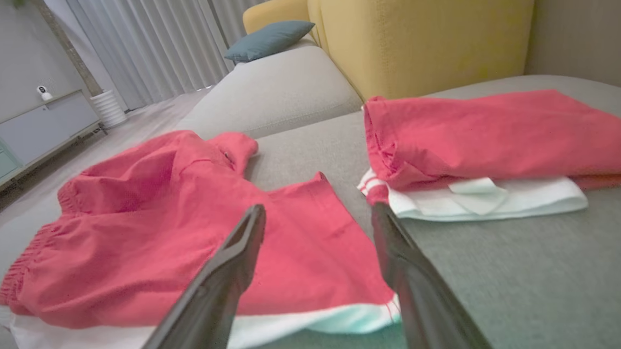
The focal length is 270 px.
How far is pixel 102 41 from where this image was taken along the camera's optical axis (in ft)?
11.107

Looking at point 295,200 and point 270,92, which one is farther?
point 270,92

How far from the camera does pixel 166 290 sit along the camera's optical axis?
0.184m

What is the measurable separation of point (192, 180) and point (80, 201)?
0.399 feet

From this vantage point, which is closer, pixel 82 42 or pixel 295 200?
pixel 295 200

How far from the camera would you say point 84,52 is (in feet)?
10.443

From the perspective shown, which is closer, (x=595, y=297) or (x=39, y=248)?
(x=595, y=297)

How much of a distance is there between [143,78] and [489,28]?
13.733ft

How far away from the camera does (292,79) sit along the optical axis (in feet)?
2.713

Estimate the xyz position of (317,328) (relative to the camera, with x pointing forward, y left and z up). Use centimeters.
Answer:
(14.4, -0.4, -8.7)

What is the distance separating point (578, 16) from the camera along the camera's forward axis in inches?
16.53

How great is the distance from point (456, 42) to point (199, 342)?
602mm

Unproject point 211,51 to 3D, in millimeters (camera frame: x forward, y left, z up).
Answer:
(3508, 1275, 1575)

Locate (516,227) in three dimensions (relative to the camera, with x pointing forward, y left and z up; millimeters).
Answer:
(172, -139, -36)

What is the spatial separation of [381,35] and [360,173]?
0.369 metres

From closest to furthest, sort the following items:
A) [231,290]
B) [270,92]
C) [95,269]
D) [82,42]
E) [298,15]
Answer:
[231,290]
[95,269]
[270,92]
[298,15]
[82,42]

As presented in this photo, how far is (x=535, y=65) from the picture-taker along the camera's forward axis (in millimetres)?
521

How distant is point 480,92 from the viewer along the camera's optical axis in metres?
0.408

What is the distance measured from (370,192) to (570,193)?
0.432 feet

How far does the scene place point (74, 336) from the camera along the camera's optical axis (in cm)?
19.1

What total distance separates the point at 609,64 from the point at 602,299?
47.4 cm

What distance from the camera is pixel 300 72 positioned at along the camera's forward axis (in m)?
0.892

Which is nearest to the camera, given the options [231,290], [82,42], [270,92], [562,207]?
[231,290]
